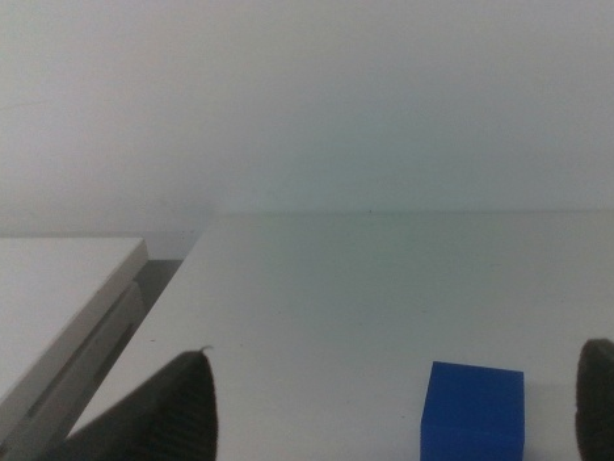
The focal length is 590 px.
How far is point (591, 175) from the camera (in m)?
0.612
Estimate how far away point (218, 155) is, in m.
0.619
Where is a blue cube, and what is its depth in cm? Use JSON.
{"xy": [474, 409], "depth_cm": 29.8}
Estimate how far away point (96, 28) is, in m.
0.565
